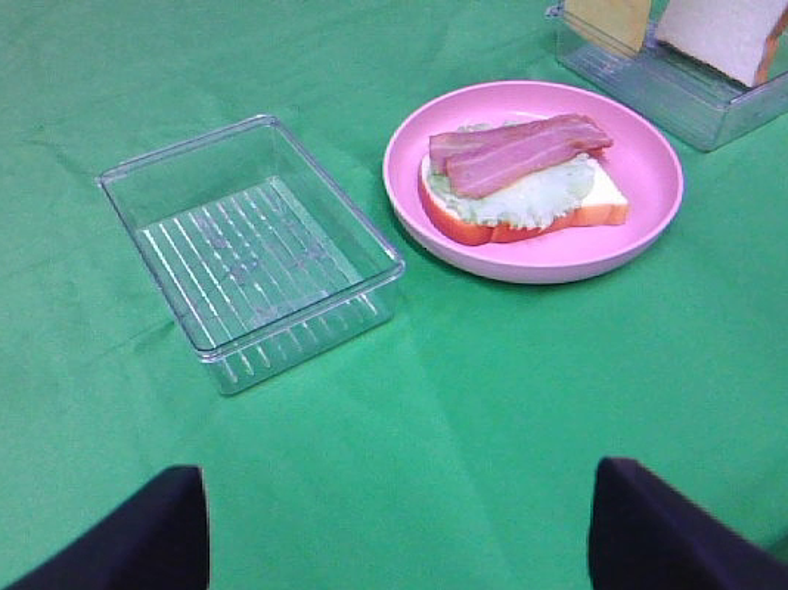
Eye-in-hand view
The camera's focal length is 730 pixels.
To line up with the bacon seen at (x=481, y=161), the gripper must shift right.
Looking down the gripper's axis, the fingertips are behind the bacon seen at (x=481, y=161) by 0.425 metres.
